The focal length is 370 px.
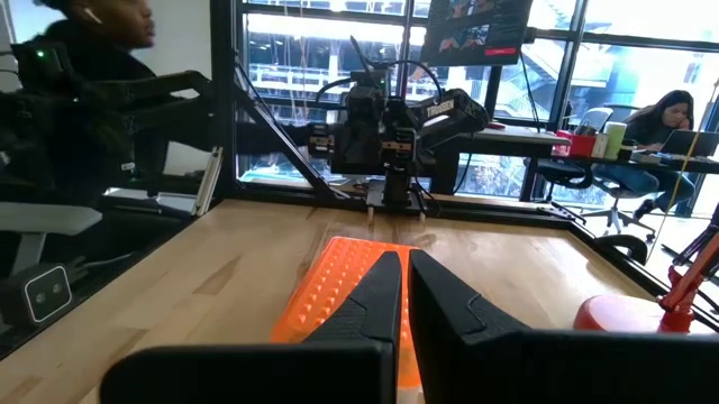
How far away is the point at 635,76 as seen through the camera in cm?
320.2

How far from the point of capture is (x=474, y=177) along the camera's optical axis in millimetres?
2963

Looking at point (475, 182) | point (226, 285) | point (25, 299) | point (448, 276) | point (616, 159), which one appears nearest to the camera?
point (448, 276)

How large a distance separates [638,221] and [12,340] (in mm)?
3946

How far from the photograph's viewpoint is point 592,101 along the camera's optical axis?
10.836 feet

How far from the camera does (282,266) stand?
0.501 metres

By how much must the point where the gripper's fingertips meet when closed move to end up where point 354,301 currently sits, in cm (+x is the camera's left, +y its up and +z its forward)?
(1.3, -0.1, -3.8)

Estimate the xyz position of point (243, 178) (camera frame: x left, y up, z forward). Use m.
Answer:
(0.273, 0.054, 0.799)

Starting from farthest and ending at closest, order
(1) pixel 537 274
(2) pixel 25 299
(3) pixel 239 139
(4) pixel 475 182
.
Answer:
(4) pixel 475 182 > (3) pixel 239 139 > (1) pixel 537 274 > (2) pixel 25 299

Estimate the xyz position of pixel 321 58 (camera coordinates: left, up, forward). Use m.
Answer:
(0.392, 1.244, 3.119)

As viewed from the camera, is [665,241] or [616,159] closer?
[616,159]

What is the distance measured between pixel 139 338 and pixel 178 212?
35.6cm

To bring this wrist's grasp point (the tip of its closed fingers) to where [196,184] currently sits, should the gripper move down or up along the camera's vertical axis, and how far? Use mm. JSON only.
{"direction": "up", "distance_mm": 59}

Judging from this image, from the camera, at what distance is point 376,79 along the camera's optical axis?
625 millimetres

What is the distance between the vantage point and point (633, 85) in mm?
3223

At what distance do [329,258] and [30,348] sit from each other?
0.918 feet

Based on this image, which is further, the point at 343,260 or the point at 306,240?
the point at 306,240

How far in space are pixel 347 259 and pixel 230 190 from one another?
0.444 m

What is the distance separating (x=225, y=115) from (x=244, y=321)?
47.9cm

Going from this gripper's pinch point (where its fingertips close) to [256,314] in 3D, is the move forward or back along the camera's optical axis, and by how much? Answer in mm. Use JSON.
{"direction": "forward", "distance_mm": 285}

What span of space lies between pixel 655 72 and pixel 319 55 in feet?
9.684

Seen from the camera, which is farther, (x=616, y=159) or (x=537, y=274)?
(x=616, y=159)

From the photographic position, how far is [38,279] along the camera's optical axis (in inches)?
14.03

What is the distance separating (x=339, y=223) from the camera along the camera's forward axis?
0.673m

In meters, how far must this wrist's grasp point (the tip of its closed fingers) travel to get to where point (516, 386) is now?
0.069

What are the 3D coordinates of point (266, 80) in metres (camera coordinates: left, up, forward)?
(0.893, 1.094, 3.215)

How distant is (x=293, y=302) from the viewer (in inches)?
12.97
